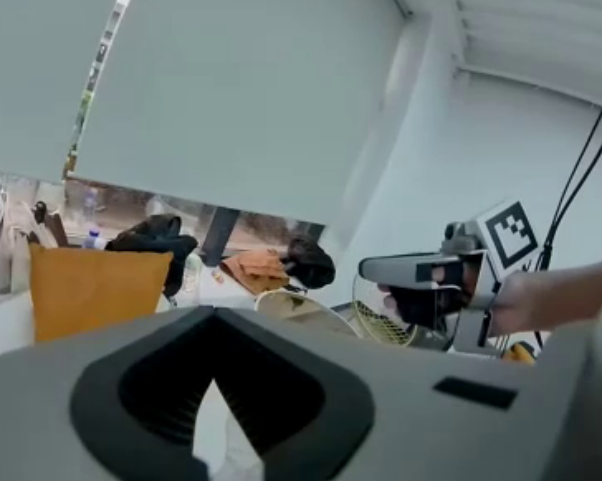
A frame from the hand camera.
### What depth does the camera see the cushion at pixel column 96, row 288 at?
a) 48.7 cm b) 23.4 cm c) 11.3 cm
a

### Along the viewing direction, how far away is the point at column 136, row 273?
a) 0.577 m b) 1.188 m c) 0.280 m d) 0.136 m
a

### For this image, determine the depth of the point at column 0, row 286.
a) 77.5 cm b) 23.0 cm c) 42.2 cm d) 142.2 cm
c

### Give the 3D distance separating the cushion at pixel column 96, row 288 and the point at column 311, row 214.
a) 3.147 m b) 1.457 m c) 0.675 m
b

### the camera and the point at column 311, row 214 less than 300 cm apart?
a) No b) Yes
b

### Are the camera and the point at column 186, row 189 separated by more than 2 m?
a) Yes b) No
b

